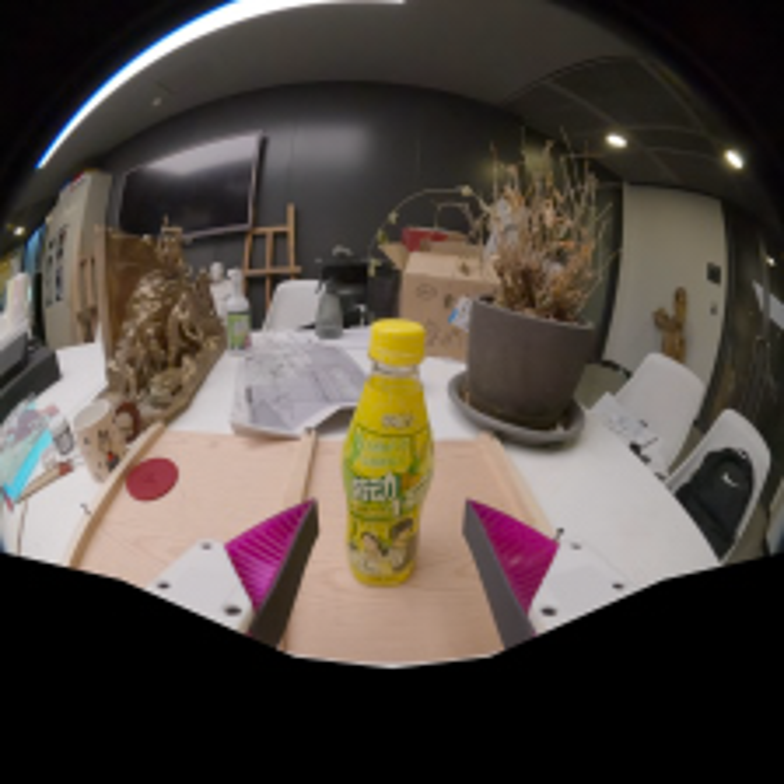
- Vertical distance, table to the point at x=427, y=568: 0.00 meters
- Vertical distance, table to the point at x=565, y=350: 0.16 meters
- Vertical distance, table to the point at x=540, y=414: 0.04 meters
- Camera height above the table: 0.26 meters
